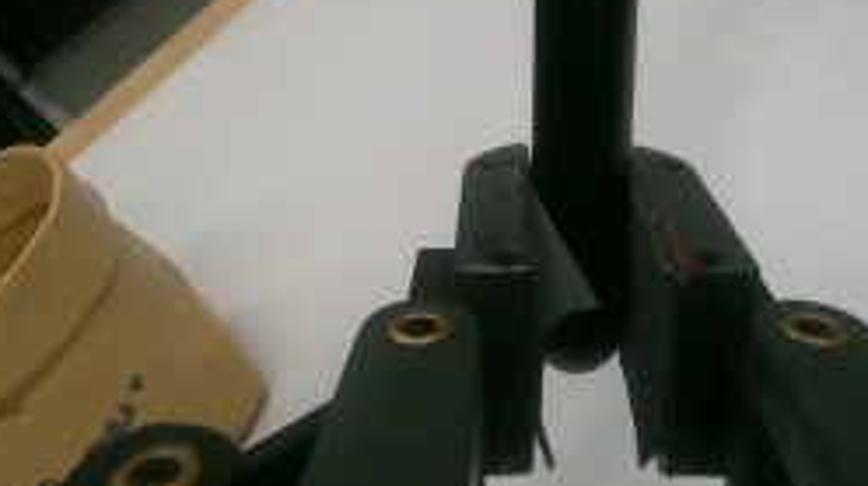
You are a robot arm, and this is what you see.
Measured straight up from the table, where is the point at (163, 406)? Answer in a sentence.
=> Its height is 2.8 cm.
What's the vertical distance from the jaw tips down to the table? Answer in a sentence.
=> The drop is 6.1 cm.
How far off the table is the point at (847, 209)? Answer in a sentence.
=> Its height is 0.0 cm.
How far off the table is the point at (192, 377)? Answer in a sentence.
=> Its height is 2.5 cm.
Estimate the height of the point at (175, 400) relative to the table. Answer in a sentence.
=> It's 2.6 cm up.
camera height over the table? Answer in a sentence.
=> The camera is at 14.1 cm.
